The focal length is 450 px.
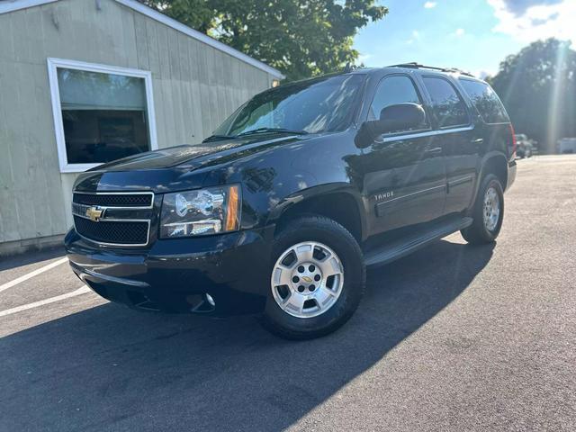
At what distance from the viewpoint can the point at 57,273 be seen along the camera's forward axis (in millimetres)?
5570

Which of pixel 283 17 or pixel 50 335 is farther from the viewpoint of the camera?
pixel 283 17

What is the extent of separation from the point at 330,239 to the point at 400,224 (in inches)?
40.9

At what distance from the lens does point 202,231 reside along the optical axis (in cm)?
271

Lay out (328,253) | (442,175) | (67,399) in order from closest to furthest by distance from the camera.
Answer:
1. (67,399)
2. (328,253)
3. (442,175)

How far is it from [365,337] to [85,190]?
2.30 m

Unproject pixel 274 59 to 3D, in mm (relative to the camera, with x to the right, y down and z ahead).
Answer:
(-448, -5020, 14375)

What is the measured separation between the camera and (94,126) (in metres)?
7.73

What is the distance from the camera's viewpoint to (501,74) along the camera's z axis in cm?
5928

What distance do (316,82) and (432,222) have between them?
1.80 m

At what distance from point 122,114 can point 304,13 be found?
933 cm

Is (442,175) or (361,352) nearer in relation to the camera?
(361,352)

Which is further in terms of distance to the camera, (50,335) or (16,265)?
(16,265)

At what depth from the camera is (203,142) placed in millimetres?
4207

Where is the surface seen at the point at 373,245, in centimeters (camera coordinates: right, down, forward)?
(73, 25, 380)

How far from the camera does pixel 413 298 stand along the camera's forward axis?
3.94 meters

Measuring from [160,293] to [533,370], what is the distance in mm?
2294

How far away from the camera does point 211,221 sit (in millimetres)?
2715

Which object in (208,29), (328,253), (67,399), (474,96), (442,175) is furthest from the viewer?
(208,29)

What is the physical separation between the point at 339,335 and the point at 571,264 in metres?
2.93

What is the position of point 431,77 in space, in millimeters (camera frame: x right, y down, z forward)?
(1506, -1450, 4691)

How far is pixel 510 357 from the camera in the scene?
2.84 m

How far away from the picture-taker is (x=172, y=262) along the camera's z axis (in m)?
2.66
